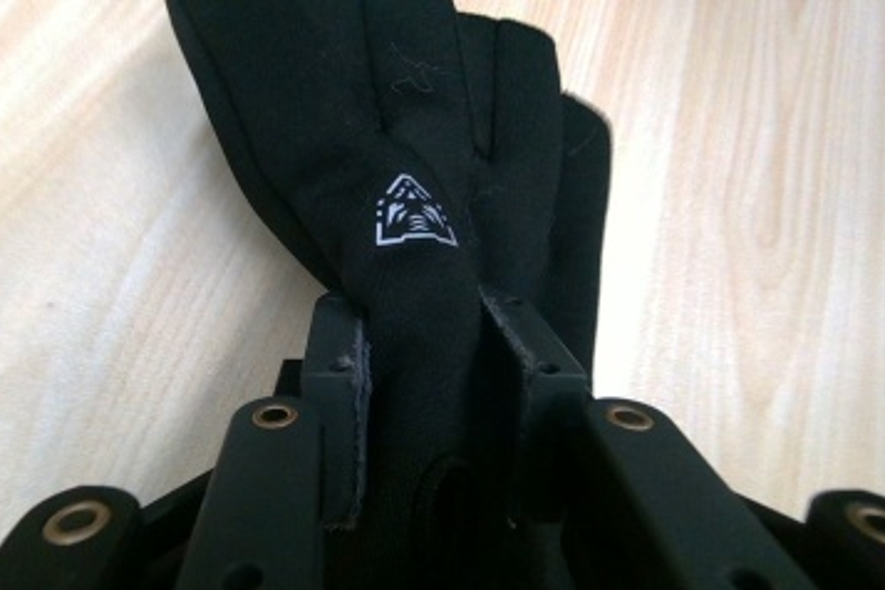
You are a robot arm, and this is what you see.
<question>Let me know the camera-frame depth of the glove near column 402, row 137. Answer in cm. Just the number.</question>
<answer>11.3</answer>
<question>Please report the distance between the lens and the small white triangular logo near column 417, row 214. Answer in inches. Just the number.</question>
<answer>3.7</answer>
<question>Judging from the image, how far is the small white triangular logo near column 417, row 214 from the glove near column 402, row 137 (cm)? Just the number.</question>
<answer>2.6</answer>
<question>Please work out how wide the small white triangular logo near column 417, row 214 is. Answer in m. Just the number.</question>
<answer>0.012</answer>
